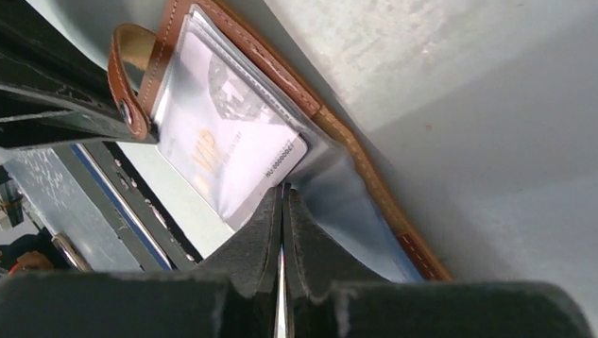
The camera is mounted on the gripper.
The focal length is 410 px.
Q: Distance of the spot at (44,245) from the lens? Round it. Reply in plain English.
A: 78 centimeters from the camera.
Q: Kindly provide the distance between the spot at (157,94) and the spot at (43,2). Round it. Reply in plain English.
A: Just about 12 centimeters.
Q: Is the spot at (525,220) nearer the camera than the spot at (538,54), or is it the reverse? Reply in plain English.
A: Going with the spot at (538,54).
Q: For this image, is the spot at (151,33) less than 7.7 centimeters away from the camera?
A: Nope.
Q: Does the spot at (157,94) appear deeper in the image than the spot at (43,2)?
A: Nope.
